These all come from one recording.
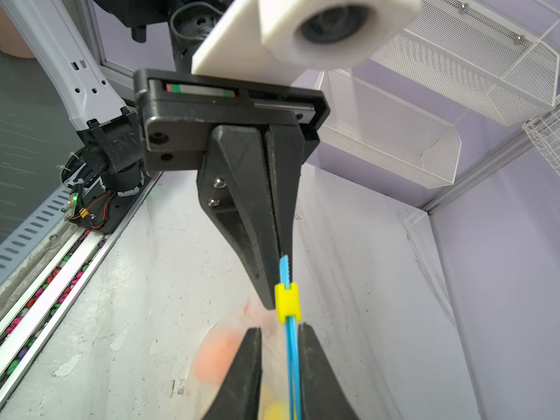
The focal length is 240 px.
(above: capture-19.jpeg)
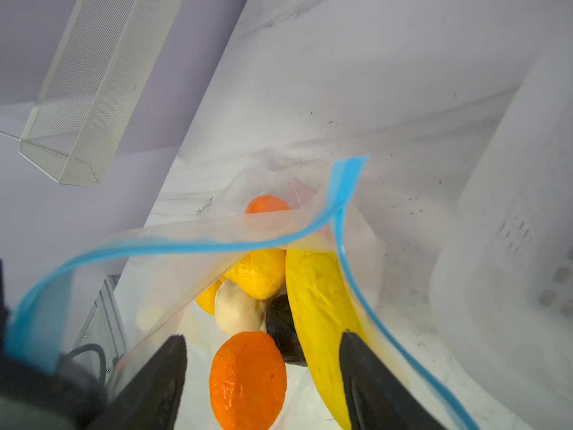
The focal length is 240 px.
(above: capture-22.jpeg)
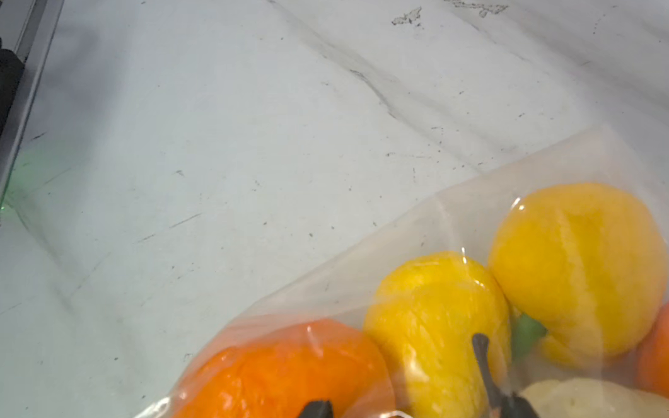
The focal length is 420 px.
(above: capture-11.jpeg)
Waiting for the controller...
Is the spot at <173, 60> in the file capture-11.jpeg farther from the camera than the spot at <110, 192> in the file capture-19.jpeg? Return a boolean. false
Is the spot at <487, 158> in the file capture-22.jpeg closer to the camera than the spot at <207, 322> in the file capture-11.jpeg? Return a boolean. true
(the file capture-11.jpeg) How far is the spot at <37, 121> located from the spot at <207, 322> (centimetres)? 16.6
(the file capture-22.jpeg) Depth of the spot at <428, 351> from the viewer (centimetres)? 20.8
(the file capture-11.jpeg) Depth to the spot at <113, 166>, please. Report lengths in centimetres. 25.1
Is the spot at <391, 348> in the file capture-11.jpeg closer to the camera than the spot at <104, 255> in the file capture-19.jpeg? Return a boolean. true
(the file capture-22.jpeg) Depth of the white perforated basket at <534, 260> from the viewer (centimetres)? 19.0
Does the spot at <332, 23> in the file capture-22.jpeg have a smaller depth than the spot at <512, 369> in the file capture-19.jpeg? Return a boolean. true
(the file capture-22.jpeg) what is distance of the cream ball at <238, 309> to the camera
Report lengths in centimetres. 23.0
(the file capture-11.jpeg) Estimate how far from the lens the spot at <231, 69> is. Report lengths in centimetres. 28.4
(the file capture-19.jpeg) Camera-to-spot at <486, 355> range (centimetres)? 49.1
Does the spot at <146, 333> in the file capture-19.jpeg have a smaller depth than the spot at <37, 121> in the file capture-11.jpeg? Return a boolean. false
